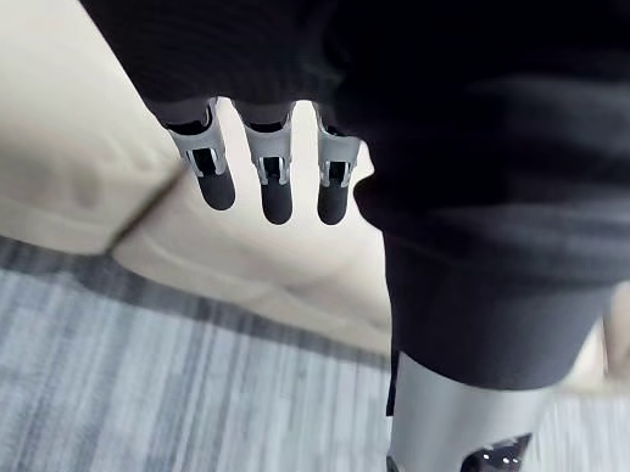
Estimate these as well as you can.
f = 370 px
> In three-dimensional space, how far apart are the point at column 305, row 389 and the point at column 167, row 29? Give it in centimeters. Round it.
about 84cm
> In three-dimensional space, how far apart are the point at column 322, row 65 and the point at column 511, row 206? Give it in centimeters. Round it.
about 4cm
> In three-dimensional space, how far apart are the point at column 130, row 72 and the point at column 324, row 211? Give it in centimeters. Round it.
about 11cm
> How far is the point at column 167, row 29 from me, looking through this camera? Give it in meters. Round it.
about 0.07m
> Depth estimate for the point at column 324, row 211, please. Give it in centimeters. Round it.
about 18cm
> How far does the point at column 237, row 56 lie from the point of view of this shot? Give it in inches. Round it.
about 3in
